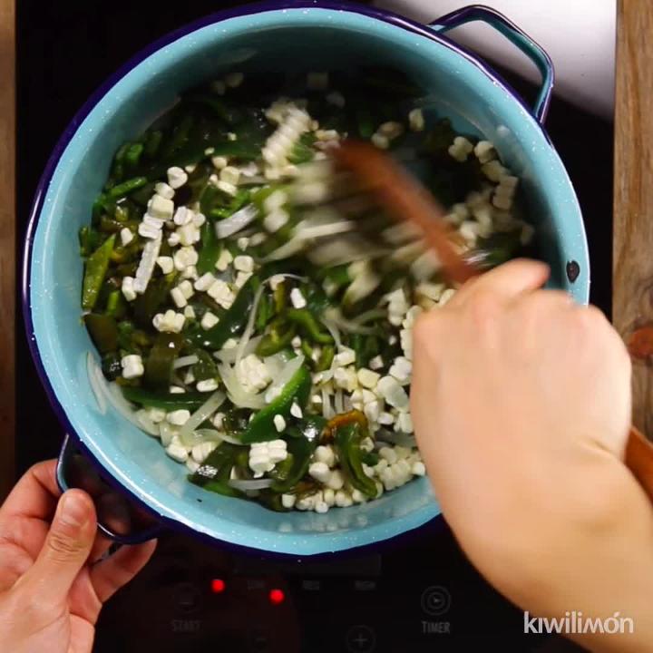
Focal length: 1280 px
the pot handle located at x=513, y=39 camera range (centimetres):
59.9
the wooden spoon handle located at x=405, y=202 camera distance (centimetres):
61.6
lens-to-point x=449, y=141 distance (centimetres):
64.7
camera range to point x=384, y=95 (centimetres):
64.9
